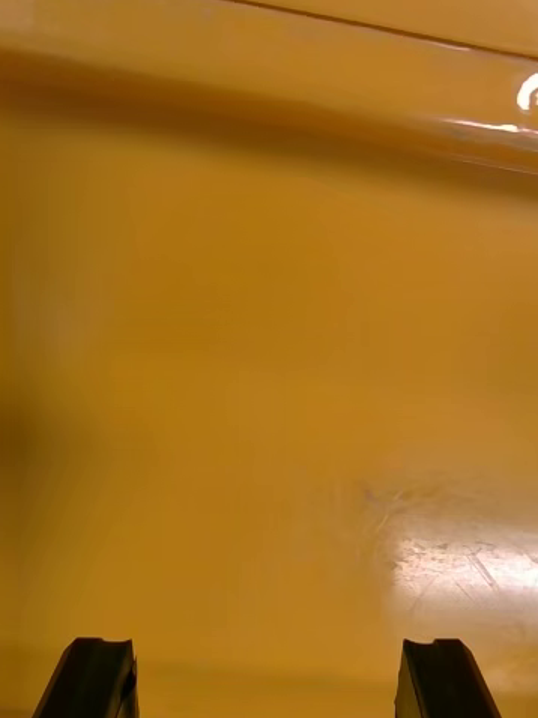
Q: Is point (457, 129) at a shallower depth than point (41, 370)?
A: yes
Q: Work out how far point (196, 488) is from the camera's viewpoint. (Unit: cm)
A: 22.7 cm
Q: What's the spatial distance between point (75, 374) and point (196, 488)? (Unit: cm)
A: 6.2 cm
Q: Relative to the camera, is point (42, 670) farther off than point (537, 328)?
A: yes
